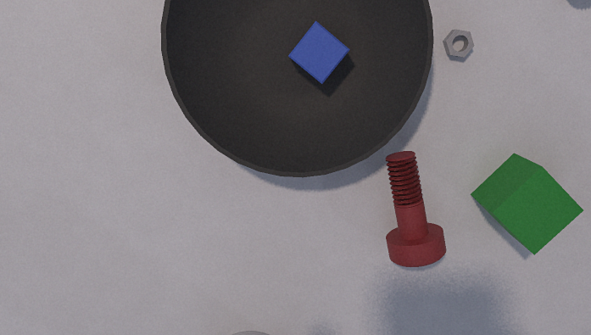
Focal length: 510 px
Under 0.7 m from the camera, the bolt located at (411,216)?
Answer: Yes.
depth of the block located at (319,52)
Answer in a sentence.
Answer: The block located at (319,52) has a depth from the camera of 0.301 m.
Would you say the bowl located at (266,92) sits under 0.7 m away from the camera?
Answer: Yes.
Depth of the nut located at (466,43) from the viewer? Answer in a sentence.
Answer: The image puts the nut located at (466,43) at a depth of 0.323 m.
Seen from the camera, which is farther off, the surface at (30,300) or the surface at (187,72)? Answer in a sentence.
Answer: Of the surface at (30,300) and the surface at (187,72), the more remote from the camera is the surface at (30,300).
How far away does the surface at (259,2) sit from the point where this was shot? Answer in a sentence.
Answer: Seen from the camera, the surface at (259,2) lies at a depth of 0.319 m.
